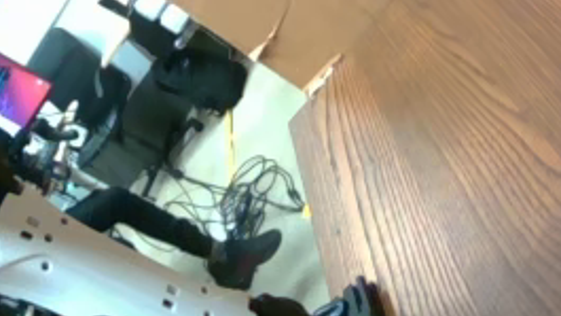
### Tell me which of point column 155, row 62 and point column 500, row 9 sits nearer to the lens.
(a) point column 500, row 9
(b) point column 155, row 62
(a) point column 500, row 9

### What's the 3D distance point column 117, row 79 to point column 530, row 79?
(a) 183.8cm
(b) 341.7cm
(b) 341.7cm

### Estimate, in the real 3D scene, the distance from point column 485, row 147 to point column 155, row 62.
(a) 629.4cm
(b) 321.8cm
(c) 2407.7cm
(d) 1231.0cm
(b) 321.8cm

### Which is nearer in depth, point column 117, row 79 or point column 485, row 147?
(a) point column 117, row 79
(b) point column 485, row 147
(b) point column 485, row 147

